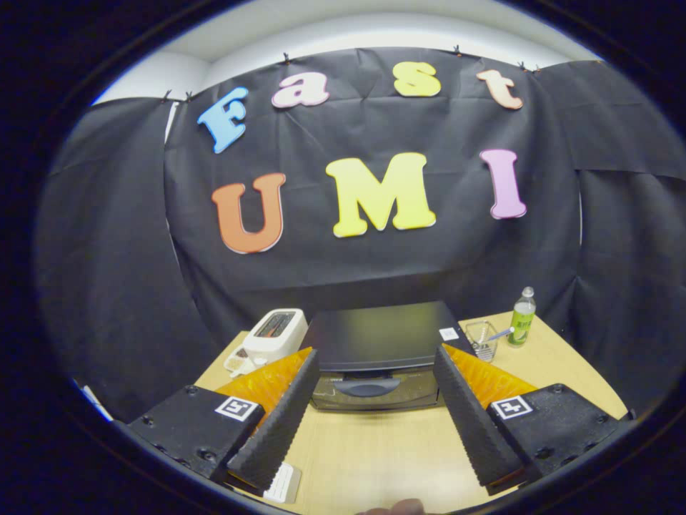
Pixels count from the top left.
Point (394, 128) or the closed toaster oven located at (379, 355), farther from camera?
point (394, 128)

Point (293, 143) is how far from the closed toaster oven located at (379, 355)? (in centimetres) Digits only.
81.9

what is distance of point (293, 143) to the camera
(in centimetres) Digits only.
74.6

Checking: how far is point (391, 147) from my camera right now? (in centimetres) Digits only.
71.4

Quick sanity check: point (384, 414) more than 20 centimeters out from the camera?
Yes

